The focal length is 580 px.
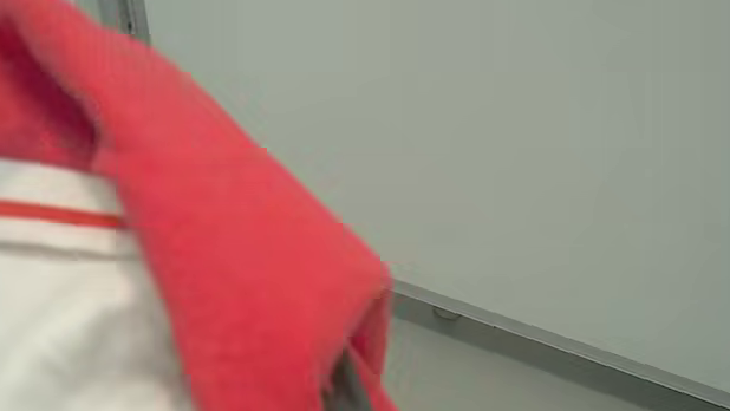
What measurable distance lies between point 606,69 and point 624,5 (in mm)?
49

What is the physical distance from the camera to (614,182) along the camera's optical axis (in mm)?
550

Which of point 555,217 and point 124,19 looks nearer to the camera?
point 555,217

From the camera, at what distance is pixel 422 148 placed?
613 millimetres

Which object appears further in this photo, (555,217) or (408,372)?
(408,372)

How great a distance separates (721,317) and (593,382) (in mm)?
187

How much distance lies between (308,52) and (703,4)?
1.087ft

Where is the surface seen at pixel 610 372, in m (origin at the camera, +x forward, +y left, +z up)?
(0.645, -0.256, -0.178)

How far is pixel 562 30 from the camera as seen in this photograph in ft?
1.676

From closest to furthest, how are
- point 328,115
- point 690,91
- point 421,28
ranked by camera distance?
point 690,91
point 421,28
point 328,115

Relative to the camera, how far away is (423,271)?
27.06 inches

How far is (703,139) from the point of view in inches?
20.00

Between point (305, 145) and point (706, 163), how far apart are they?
376 millimetres

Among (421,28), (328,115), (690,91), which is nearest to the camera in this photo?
(690,91)

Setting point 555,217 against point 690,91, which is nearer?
point 690,91

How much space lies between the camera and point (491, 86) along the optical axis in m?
0.557

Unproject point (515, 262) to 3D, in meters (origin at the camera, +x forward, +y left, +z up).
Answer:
(0.629, -0.153, -0.061)

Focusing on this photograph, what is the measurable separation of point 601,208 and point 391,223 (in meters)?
0.212

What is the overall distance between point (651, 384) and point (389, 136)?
370 millimetres

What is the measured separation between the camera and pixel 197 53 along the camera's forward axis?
2.213ft

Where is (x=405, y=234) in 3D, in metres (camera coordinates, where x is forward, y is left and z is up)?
(0.673, -0.045, -0.034)

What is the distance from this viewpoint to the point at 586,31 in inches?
19.84

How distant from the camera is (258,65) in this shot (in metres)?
0.649
